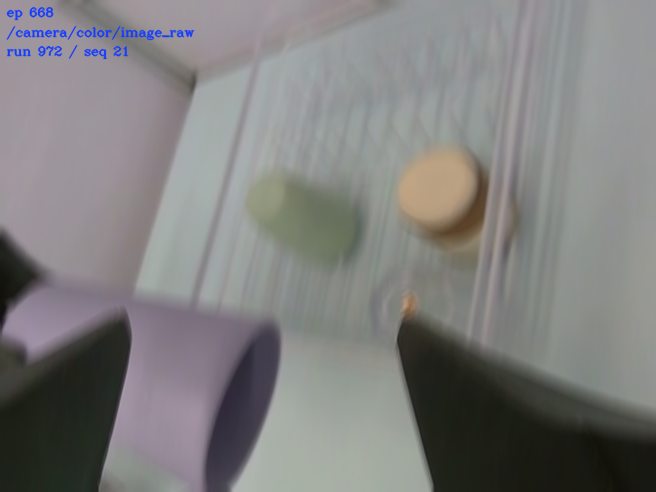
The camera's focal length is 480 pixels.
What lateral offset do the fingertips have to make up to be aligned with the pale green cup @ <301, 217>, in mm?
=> Right 34 mm
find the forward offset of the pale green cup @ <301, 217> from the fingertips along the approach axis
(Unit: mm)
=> 243 mm
